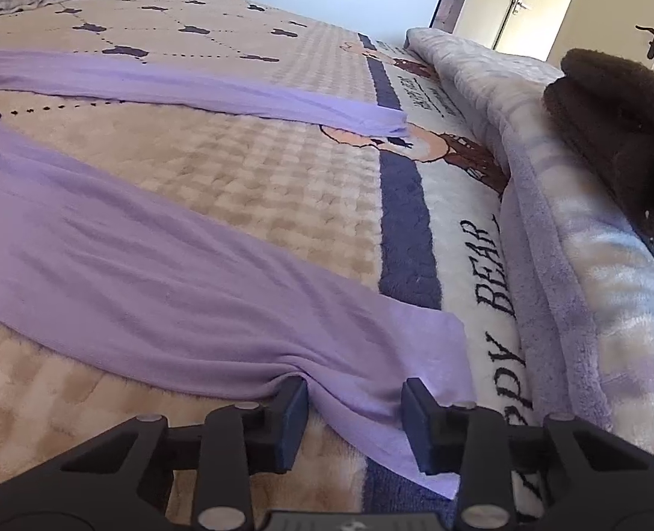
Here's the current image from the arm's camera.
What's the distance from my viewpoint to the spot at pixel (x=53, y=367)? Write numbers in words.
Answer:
One hundred thirty-five millimetres.
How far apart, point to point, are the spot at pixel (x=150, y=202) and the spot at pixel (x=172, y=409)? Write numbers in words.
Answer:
One hundred twenty-two millimetres.
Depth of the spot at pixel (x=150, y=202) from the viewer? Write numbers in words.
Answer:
Two hundred twenty millimetres.
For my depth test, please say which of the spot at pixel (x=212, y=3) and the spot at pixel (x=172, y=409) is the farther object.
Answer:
The spot at pixel (x=212, y=3).
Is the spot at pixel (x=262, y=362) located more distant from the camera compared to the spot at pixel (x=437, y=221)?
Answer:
No.
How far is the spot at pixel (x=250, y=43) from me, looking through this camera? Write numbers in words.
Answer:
Seven hundred twenty millimetres.
